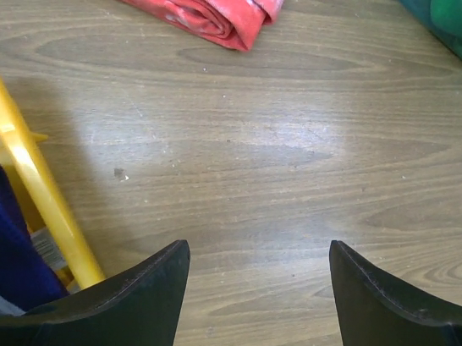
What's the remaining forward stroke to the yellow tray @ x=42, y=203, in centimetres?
roughly 4.0 centimetres
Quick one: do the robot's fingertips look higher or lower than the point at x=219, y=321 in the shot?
higher
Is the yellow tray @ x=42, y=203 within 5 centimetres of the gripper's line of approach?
no
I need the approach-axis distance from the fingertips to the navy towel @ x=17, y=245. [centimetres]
roughly 2.3 centimetres
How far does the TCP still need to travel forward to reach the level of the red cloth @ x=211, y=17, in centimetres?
roughly 16.9 centimetres
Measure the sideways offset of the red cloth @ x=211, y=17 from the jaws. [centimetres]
3.6 centimetres left
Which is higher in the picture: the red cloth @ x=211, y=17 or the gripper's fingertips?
the red cloth @ x=211, y=17
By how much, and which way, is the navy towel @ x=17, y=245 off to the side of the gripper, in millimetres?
141 millimetres left
